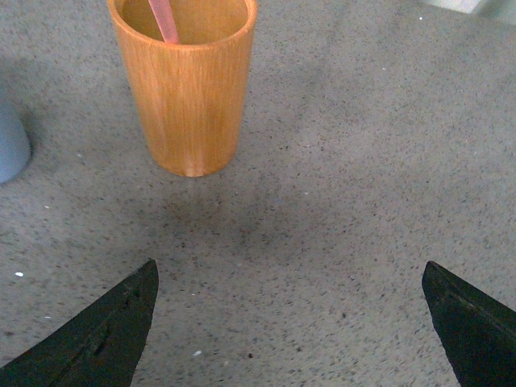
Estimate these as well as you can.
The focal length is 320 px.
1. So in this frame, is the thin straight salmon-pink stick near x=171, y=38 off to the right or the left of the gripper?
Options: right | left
left
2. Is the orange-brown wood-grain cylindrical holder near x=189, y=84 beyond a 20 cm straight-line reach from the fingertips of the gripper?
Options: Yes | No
No
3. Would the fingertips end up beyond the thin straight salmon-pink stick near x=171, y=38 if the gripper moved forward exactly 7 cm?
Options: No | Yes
No
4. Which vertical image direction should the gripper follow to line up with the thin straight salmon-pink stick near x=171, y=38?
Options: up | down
up
